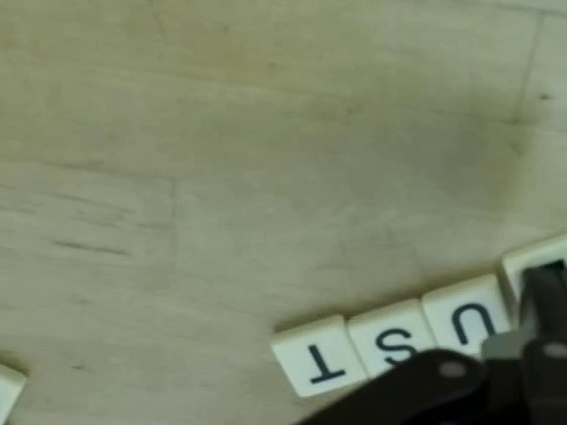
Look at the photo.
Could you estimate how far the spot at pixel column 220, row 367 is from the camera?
0.188 m from the camera.

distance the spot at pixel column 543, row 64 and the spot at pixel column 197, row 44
Roughly 0.068 m.

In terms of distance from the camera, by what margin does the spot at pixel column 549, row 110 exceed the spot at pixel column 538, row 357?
About 0.029 m further away.

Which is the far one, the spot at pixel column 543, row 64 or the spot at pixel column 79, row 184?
The spot at pixel column 79, row 184 is farther.

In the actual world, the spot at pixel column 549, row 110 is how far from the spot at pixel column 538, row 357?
The distance is about 0.055 m.

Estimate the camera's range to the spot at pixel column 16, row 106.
Looks like 0.162 m.

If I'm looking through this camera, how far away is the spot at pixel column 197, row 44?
Its depth is about 0.151 m.

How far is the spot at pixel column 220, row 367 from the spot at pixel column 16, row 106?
About 0.075 m.

